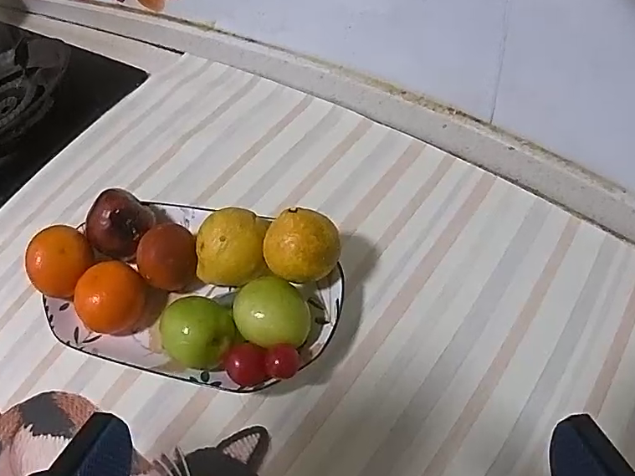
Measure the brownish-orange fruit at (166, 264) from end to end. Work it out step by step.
Real size ≈ 5.5 cm
Edge pixels: (166, 223), (166, 290)
Apparent size = 290 - 223 = 67 px
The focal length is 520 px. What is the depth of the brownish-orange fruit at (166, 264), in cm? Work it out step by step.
Distance from the camera = focal length × real size / apparent size = 520 × 5.5 / 67 = 42.7 cm
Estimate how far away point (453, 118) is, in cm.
48.3
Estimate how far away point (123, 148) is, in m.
0.56
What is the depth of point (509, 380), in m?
0.39
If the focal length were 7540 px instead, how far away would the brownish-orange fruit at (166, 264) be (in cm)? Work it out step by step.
Distance from the camera = focal length × real size / apparent size = 7540 × 5.5 / 67 = 619.0 cm
